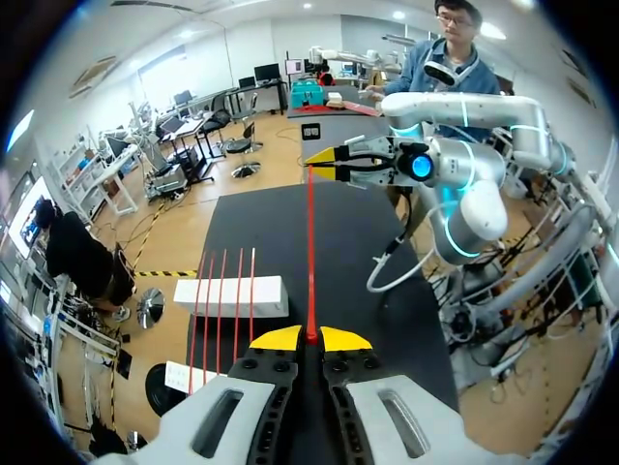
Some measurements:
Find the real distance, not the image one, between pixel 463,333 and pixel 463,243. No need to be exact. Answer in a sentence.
I get 42in.
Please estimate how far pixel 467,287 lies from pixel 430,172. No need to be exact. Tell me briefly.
Looks like 41in.
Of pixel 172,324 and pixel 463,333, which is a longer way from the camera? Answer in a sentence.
It would be pixel 172,324.
